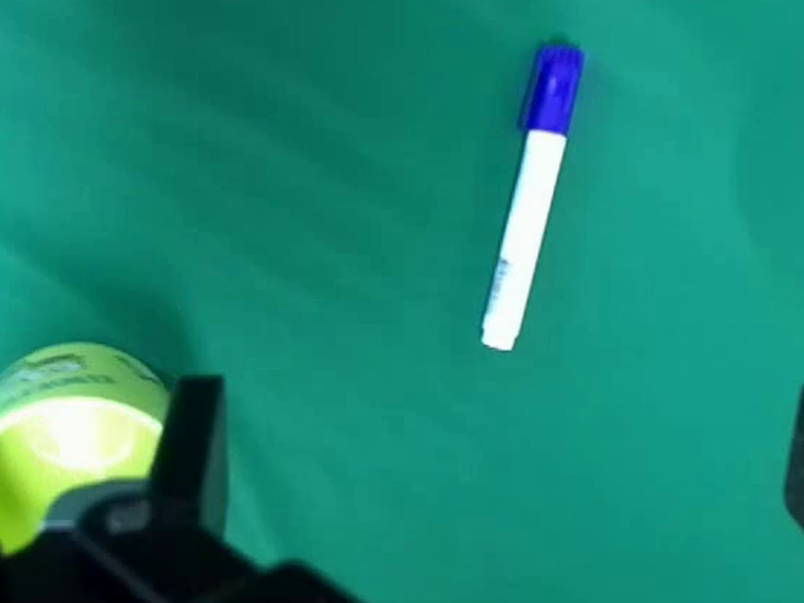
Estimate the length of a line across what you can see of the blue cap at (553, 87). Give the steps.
True span ≈ 3.7 cm
Opposite edges: (544, 130), (563, 43)
Span in the image = √((563 − 544)² + (130 − 43)²) = 89 px
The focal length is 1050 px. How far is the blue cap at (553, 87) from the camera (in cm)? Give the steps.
Distance from the camera = focal length × true span ÷ span in the image = 1050 × 3.7 ÷ 89 = 43.7 cm
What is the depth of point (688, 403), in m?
0.497
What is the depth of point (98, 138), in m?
0.419
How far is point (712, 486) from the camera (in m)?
0.508
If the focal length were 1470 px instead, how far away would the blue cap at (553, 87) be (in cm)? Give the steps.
Distance from the camera = focal length × true span ÷ span in the image = 1470 × 3.7 ÷ 89 = 61.1 cm
